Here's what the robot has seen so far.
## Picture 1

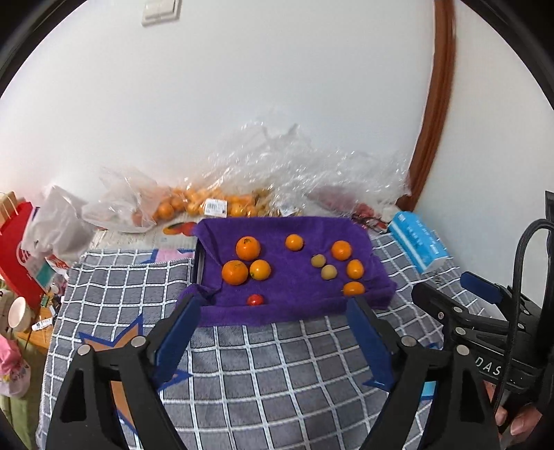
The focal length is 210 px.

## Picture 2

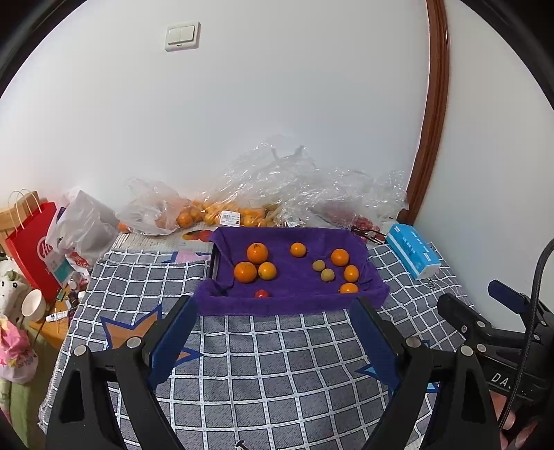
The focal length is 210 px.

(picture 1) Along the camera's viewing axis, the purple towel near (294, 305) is 285 mm out.
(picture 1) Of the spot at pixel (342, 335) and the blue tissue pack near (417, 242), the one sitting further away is the blue tissue pack near (417, 242).
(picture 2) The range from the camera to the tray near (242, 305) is 326 mm.
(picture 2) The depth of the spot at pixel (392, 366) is 62 mm.
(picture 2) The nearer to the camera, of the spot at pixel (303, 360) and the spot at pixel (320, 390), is the spot at pixel (320, 390).
